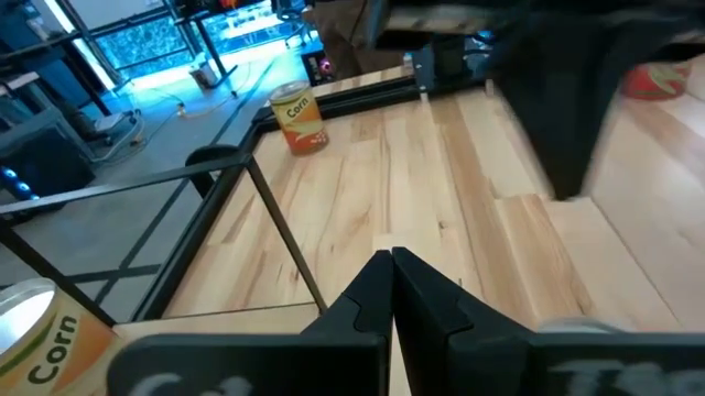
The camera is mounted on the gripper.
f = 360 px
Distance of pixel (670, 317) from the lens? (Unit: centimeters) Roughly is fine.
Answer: Roughly 25 cm from the viewpoint.
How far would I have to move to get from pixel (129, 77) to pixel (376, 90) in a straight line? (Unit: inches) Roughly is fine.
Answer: I get 179 in.
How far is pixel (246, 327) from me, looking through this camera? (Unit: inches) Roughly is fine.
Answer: Approximately 11 in.
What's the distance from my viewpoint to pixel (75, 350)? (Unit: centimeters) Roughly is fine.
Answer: Estimated at 21 cm.
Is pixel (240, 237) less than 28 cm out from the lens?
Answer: No
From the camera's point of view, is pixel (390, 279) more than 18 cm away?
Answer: No
